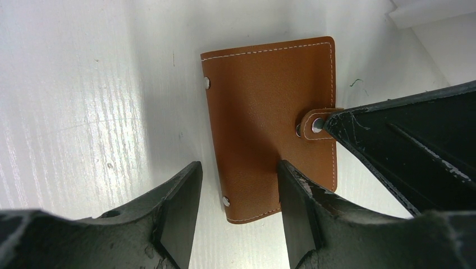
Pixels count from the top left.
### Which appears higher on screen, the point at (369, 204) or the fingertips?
The fingertips are higher in the camera image.

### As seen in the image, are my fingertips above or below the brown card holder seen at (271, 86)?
In the image, the fingertips are below the brown card holder seen at (271, 86).

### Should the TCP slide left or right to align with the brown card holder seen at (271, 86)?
Right, that's it.

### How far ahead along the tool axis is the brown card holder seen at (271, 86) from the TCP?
The brown card holder seen at (271, 86) is 0.028 m ahead.

